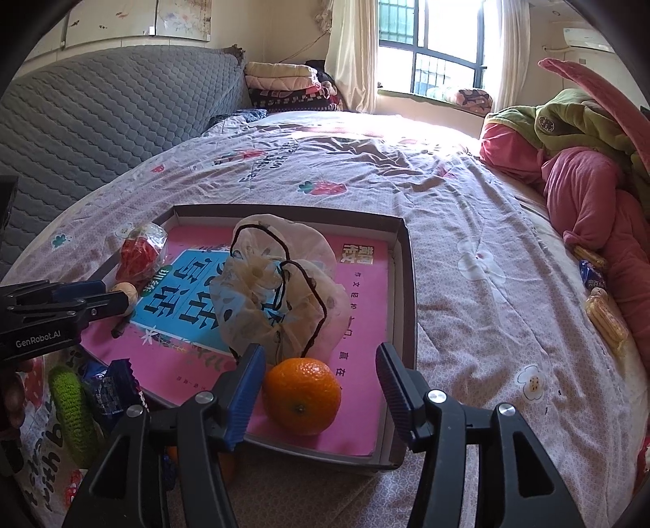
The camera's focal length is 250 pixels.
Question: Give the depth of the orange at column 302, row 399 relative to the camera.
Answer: 10.4 cm

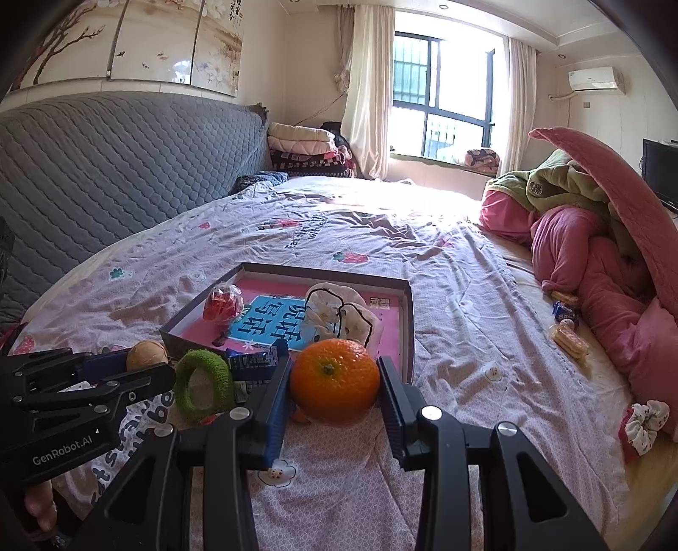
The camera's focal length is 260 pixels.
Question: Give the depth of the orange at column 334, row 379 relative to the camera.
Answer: 9.5 cm

